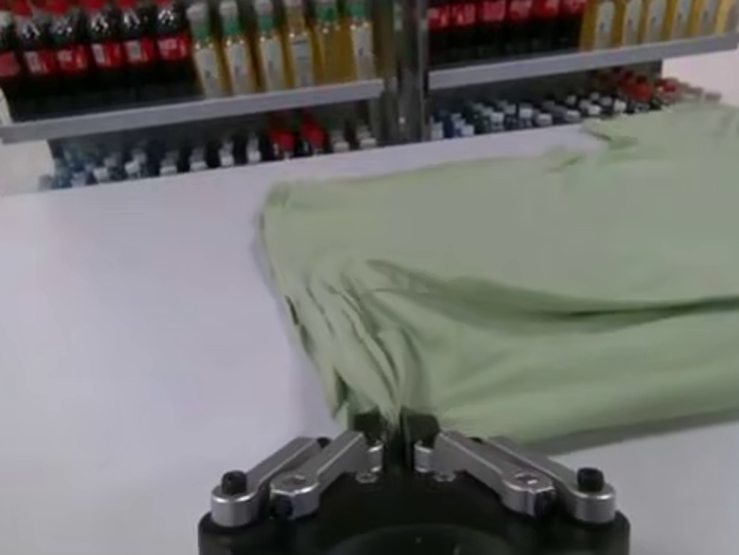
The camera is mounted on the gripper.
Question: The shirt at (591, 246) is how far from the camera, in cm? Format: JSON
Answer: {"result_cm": 35.3}

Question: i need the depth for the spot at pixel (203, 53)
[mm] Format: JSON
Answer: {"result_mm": 1222}

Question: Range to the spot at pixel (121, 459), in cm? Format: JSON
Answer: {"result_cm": 22.3}

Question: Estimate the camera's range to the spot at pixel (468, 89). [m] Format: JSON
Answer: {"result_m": 1.593}

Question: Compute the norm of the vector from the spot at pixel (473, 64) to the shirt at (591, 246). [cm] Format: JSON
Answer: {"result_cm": 109.7}

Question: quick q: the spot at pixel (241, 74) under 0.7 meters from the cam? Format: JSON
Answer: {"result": false}

